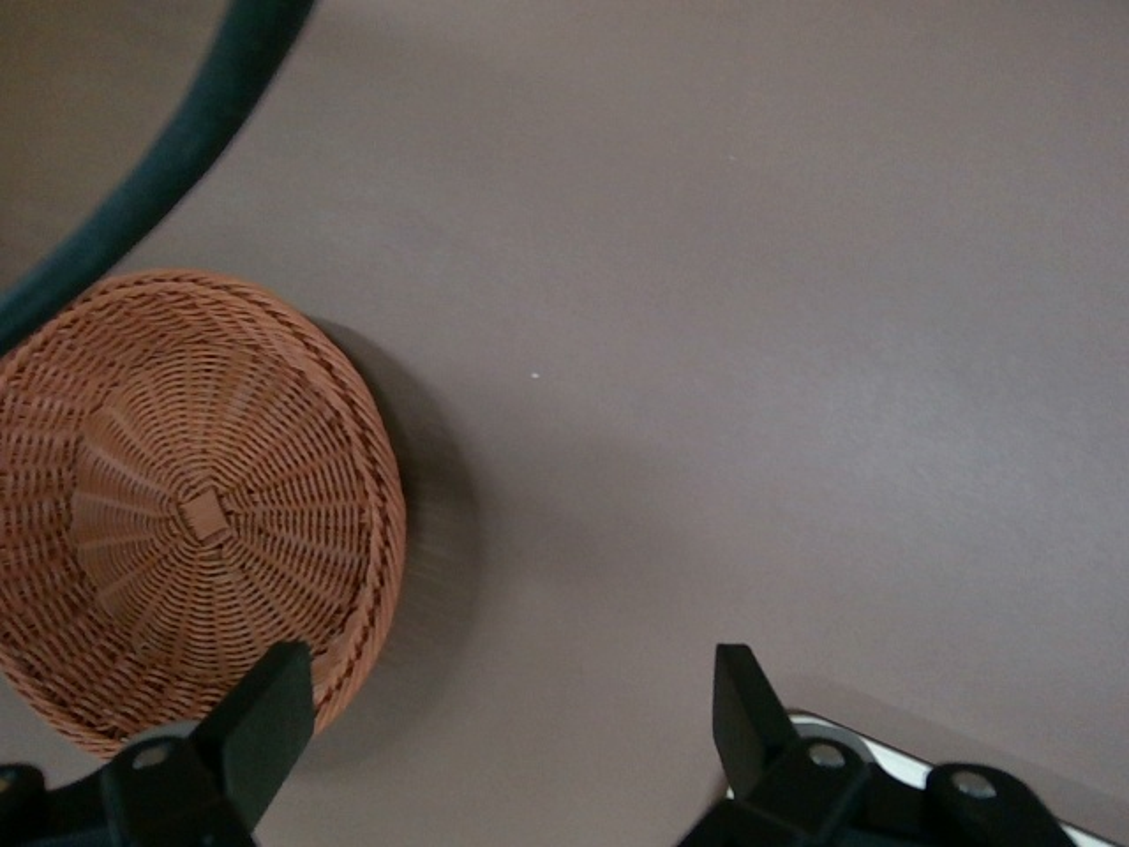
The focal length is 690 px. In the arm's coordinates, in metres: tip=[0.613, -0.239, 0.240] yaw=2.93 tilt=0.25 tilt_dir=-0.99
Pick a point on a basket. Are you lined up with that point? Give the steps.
Basket: pixel (201, 502)
Going straight down, the gripper lands at: (619, 525)
Gap right in the picture ≈ -0.259 m
Gap up in the picture ≈ 0.015 m
Picture right, in the arm's axes = (cos(yaw), sin(yaw)) = (cos(2.93), sin(2.93)) = (-0.978, 0.210)
Picture up, in the arm's axes = (-sin(yaw), cos(yaw)) = (-0.210, -0.978)
Move = gap right × picture right + gap up × picture up = -0.259 × (-0.978, 0.210) + 0.015 × (-0.210, -0.978) = (0.250, -0.069) m
New position = tip + move = (0.613, -0.239) + (0.250, -0.069) = (0.863, -0.308) m
Distance to move = √(0.250² + (-0.069)²) = 0.259 m
Lined up (within 0.02 m)? 0.259 ≥ 0.02, so no
